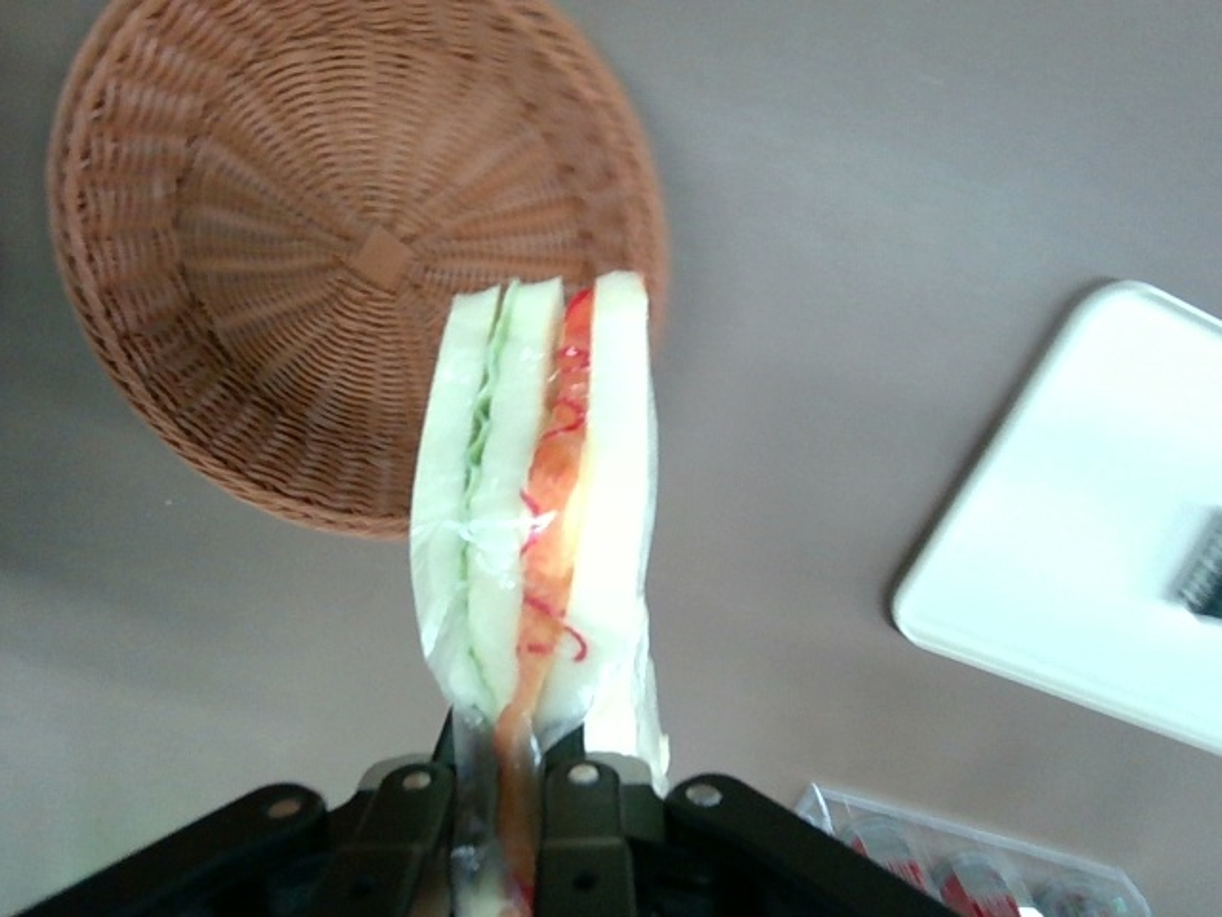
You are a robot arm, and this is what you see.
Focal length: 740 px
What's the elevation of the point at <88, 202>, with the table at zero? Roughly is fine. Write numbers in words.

five centimetres

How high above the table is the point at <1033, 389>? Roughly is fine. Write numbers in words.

zero centimetres

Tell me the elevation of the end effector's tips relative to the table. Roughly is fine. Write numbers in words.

thirty centimetres

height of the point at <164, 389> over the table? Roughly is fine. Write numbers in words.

five centimetres

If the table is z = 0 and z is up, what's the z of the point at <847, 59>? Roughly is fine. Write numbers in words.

zero centimetres

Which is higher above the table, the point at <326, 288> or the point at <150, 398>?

the point at <150, 398>

